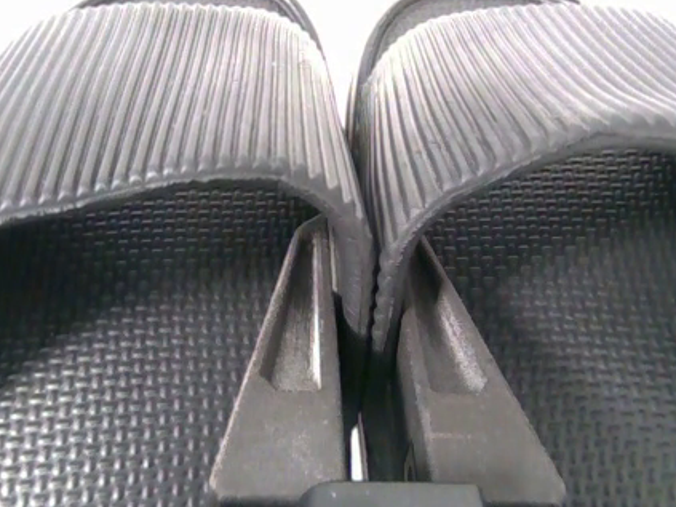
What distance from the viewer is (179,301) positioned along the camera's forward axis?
152mm

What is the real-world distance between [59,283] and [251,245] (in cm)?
5.7

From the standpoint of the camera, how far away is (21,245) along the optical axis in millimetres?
149

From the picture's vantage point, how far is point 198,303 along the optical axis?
0.152 meters

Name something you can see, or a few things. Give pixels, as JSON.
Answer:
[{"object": "black slippers", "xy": [131, 149]}]

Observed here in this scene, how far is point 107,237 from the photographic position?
0.157m

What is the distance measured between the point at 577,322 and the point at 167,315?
0.121m

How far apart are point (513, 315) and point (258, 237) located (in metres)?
0.080

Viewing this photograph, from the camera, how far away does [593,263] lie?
162 millimetres

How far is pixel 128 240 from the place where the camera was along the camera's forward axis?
15.9cm

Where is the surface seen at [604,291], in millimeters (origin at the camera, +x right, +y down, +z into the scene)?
(80, 12, 158)

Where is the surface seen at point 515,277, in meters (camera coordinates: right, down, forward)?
(0.053, 0.007, 0.158)

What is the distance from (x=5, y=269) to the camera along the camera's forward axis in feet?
0.474

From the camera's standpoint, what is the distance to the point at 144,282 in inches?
6.04

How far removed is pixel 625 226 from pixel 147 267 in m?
0.147
